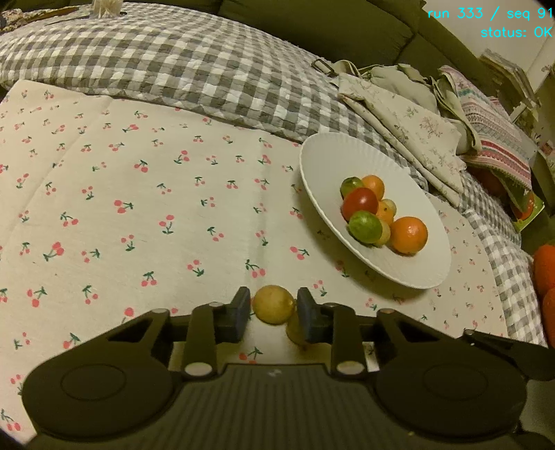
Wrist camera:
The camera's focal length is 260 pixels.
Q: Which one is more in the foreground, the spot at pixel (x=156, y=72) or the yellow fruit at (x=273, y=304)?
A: yellow fruit at (x=273, y=304)
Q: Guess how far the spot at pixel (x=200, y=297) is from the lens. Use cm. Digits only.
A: 16.2
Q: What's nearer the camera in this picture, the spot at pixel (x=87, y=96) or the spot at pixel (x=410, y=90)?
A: spot at pixel (x=87, y=96)
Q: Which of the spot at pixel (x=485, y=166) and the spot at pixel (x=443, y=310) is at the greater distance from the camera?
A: spot at pixel (x=485, y=166)
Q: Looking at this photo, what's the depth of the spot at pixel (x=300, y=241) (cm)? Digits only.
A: 22.7
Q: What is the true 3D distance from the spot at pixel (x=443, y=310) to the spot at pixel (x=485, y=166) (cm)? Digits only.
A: 46.8
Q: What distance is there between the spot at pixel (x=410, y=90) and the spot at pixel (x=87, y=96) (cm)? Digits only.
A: 66.3
